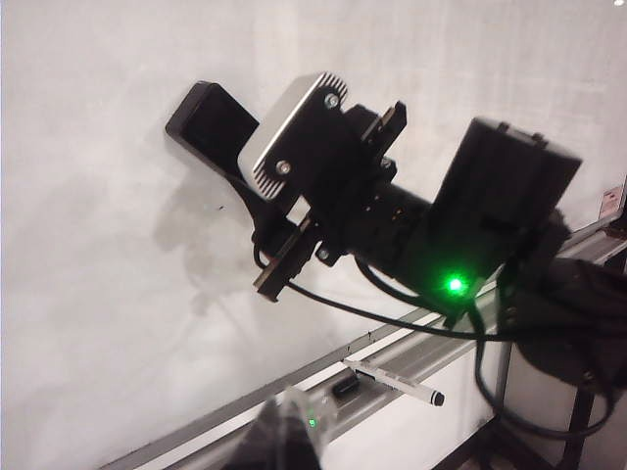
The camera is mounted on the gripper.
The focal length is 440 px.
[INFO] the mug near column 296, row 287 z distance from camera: not in view
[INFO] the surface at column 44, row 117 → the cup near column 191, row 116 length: not visible
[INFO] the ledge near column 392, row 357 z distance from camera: 57.9 cm
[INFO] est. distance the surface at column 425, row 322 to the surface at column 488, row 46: 37.3 cm
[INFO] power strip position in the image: can't see any power strip
